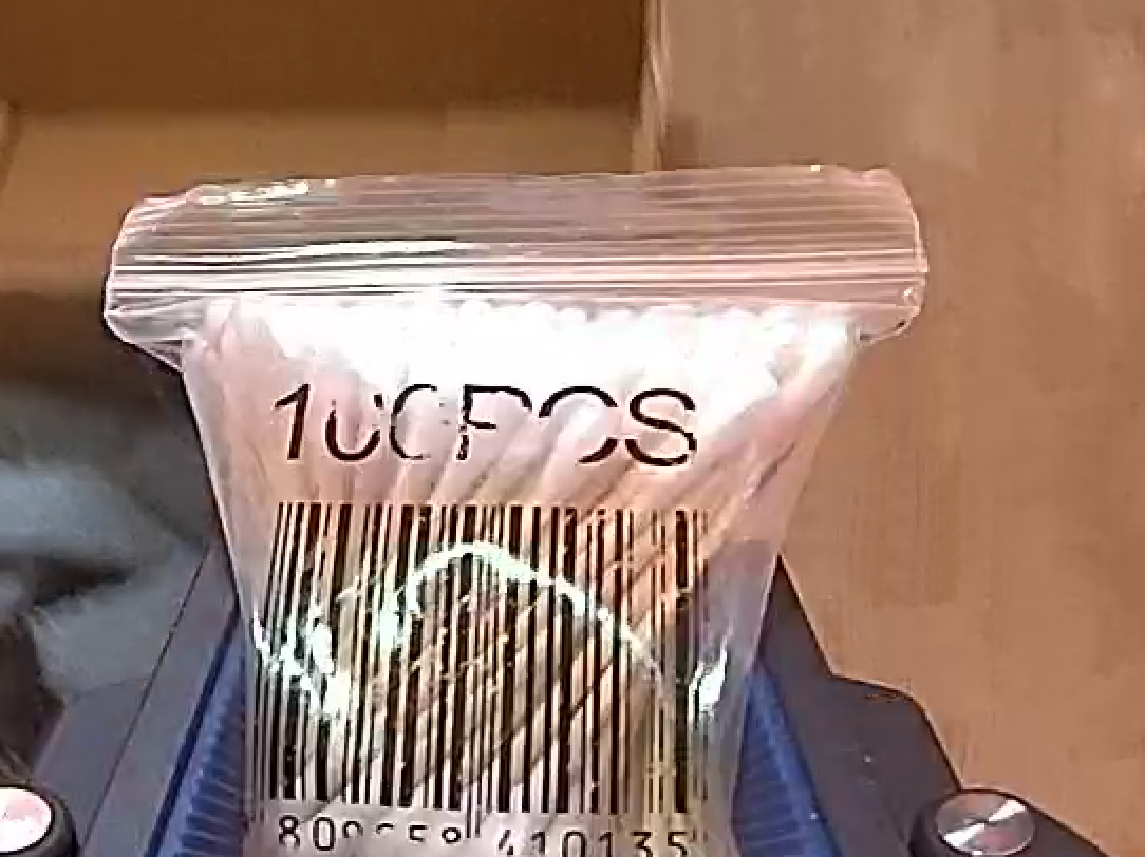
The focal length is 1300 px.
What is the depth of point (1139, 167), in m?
0.328
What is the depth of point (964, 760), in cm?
23.6
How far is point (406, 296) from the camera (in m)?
0.120
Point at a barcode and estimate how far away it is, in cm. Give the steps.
Location: (478, 659)
Endpoints: (258, 650), (695, 665)
Size in the image = √((695 - 258)² + (665 - 650)²) = 437 px
True size ≈ 3.6 cm
Depth = focal length × true size / size in the image = 1300 × 3.6 / 437 = 10.7 cm
